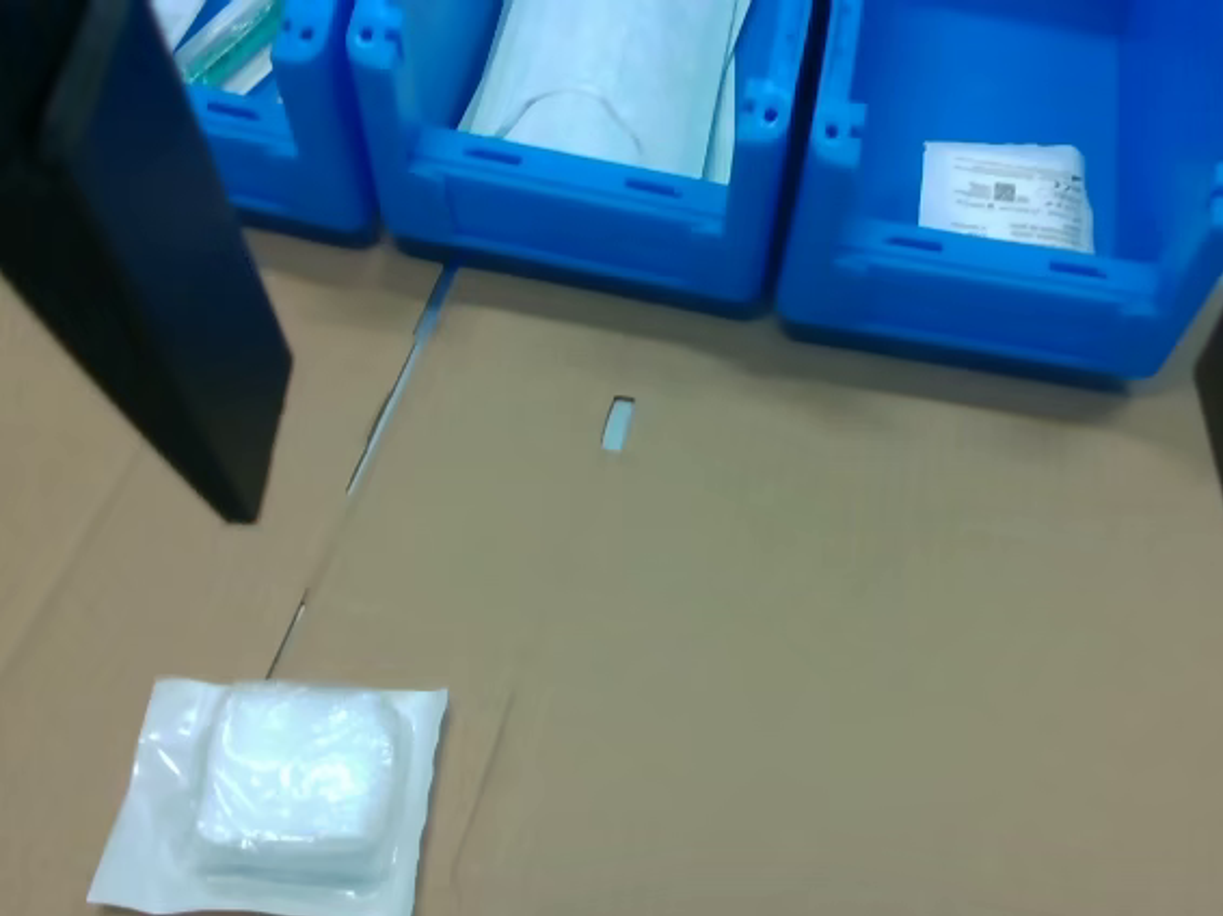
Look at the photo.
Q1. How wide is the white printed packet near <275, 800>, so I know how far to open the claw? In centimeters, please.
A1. 8.4 centimeters

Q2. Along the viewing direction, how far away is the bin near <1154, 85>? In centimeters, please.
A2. 55.4 centimeters

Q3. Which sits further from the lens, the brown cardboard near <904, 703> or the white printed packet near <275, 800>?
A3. the brown cardboard

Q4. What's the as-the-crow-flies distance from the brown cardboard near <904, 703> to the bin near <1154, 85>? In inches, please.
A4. 11.6 inches

